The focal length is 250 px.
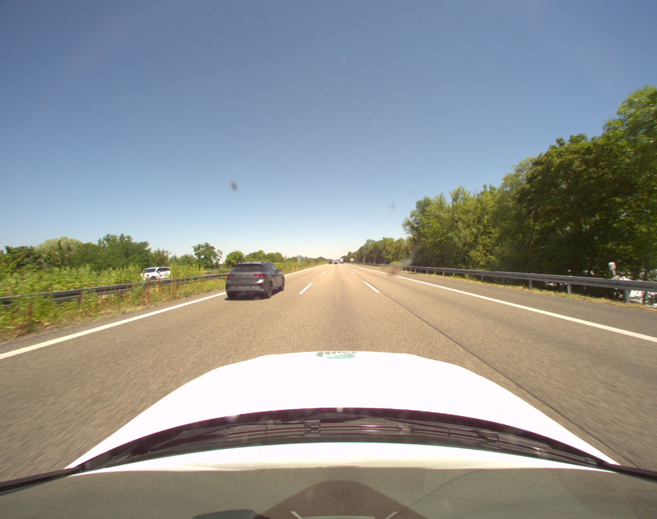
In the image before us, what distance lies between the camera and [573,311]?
6929 millimetres

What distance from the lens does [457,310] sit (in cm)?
729

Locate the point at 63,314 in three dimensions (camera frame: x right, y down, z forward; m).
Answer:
(-7.08, 1.46, 6.45)

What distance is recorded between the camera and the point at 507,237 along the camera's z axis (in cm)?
1758

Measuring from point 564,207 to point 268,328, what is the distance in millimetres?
16042

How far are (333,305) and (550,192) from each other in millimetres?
13494

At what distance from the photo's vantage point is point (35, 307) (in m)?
5.83

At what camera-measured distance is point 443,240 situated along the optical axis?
31.0 meters

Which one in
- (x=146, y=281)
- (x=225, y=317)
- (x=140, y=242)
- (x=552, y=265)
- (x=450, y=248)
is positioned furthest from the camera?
(x=140, y=242)

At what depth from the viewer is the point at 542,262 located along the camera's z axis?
14.9m

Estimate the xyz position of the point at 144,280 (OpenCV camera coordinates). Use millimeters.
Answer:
(-7613, 899, 9943)

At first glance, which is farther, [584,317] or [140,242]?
[140,242]

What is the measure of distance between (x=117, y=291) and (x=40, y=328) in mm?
3222

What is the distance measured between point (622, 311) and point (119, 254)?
49.4 metres

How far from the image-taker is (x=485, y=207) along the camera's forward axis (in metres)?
22.6

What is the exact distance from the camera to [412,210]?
3542 centimetres

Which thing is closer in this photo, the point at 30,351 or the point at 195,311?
the point at 30,351

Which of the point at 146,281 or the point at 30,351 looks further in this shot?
the point at 146,281

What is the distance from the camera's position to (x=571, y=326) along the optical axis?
5.44m

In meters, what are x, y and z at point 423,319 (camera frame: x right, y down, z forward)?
(2.34, 1.57, 6.35)

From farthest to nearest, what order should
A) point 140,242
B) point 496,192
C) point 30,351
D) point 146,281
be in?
1. point 140,242
2. point 496,192
3. point 146,281
4. point 30,351

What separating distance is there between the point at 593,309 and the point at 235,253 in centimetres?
7986

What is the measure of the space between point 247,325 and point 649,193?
17.7 metres
